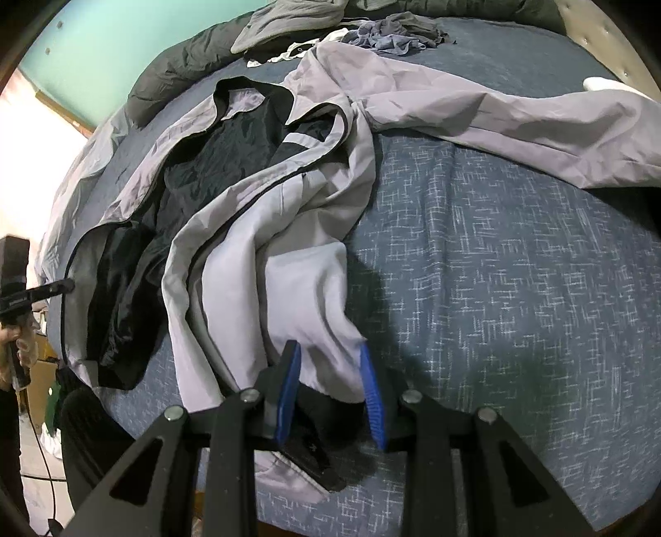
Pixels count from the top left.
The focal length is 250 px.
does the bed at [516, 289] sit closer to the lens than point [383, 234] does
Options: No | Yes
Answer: Yes
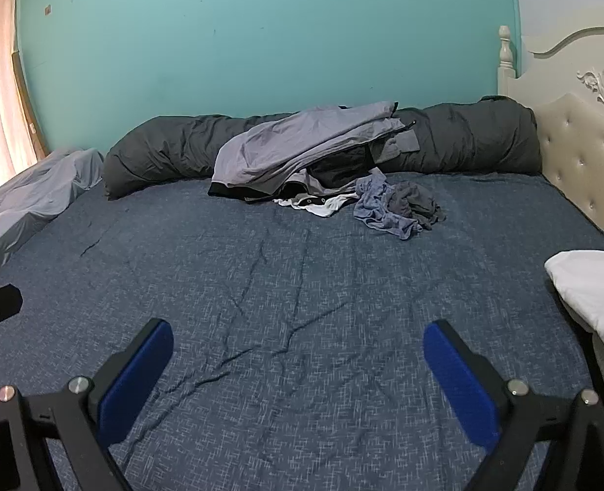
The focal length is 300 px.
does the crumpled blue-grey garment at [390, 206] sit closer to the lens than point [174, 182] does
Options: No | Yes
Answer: Yes
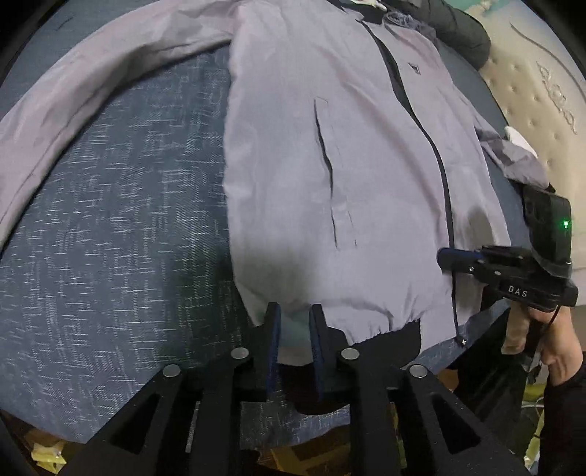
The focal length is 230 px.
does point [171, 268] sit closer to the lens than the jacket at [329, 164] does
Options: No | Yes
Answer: Yes
